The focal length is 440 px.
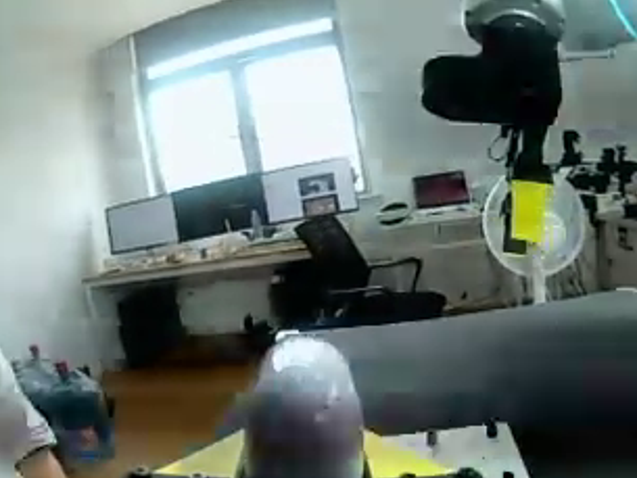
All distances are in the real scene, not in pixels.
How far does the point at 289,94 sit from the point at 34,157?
1.806 m

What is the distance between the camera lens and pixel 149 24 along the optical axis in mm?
2909

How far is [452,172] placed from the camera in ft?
8.864

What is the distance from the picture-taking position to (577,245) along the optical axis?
1169 mm

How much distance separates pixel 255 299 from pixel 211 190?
869 mm

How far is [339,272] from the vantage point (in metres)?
2.060

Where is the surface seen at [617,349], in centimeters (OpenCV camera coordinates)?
(40.1, 13.9, 47.5)

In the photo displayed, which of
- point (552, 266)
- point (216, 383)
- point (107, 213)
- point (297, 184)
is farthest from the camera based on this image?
point (107, 213)

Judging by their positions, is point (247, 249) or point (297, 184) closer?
point (247, 249)

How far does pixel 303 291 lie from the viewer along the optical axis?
2323 millimetres

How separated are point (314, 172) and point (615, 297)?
2.198 meters

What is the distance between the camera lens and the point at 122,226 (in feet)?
9.554

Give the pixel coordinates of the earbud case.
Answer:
(303,408)

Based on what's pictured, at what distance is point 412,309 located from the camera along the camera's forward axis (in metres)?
1.874

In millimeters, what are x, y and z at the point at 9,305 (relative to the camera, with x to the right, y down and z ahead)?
(-1755, 353, 2033)

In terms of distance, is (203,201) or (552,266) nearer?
(552,266)

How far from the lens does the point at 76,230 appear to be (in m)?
2.715

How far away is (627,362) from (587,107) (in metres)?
2.727
